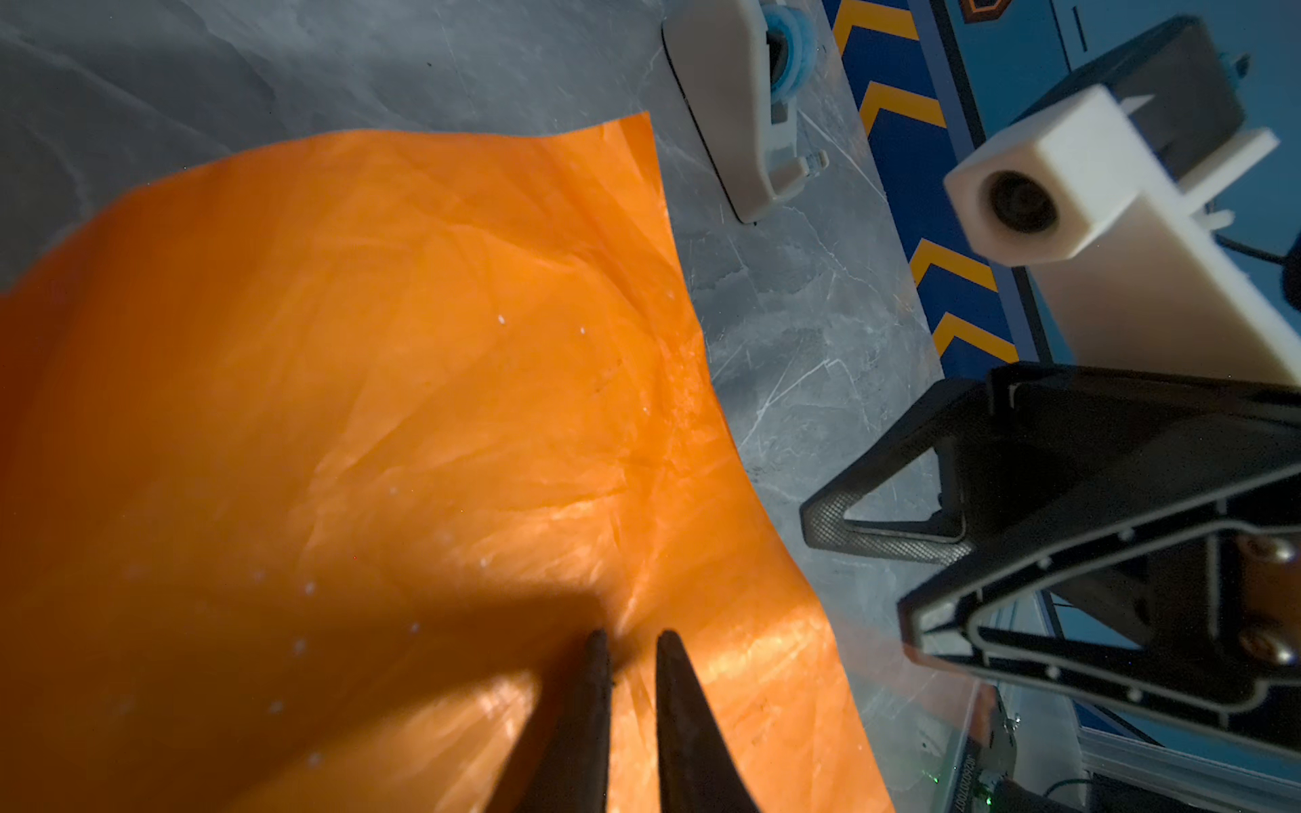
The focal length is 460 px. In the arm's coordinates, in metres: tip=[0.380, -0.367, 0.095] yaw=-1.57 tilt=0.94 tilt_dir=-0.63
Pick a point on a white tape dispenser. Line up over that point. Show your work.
White tape dispenser: pixel (740, 106)
Spot straight below the gripper: (635, 656)
Offset right in the picture: about 0.111 m
Offset up in the picture: about 0.234 m
Picture right, in the arm's axes = (cos(yaw), sin(yaw)) = (cos(-1.57), sin(-1.57)) = (0.001, -1.000)
Picture up, in the arm's axes = (-sin(yaw), cos(yaw)) = (1.000, 0.001)
Move = offset right * picture right + offset up * picture up = 0.111 * (0.001, -1.000) + 0.234 * (1.000, 0.001) = (0.234, -0.111) m
Goal = tip + move = (0.380, -0.367) + (0.234, -0.111) = (0.614, -0.478) m
Length of the move = sqrt(0.234^2 + (-0.111)^2) = 0.259 m
Lined up to begin with (within 0.02 m)? 0.259 >= 0.02, so no
